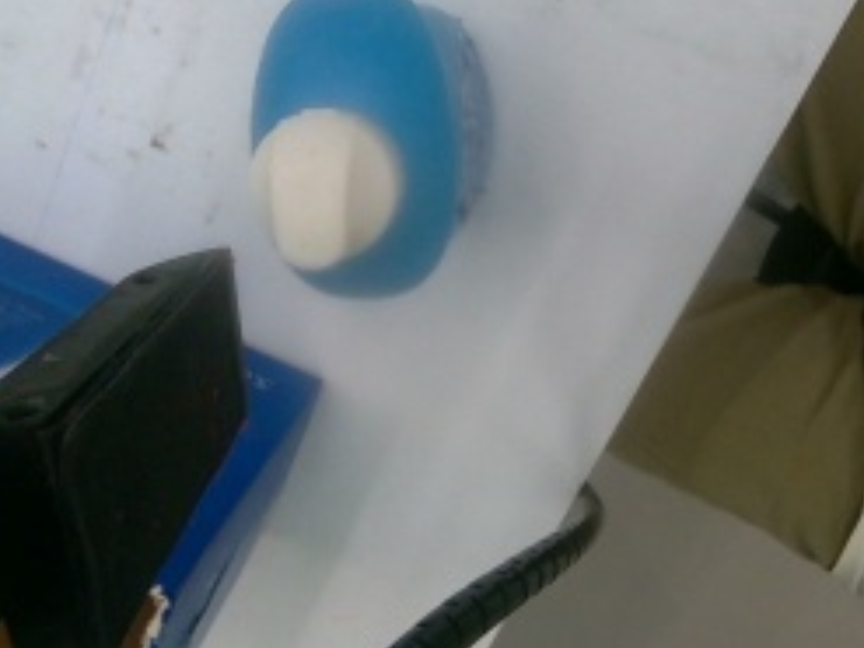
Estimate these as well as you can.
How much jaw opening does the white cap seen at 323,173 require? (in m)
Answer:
It's about 0.031 m across.
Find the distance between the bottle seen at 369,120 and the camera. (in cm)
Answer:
I'd say 16.8 cm.
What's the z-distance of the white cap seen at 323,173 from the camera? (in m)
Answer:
Somewhere near 0.156 m.
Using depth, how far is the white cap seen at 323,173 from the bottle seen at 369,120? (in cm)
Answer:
1.9 cm or so.
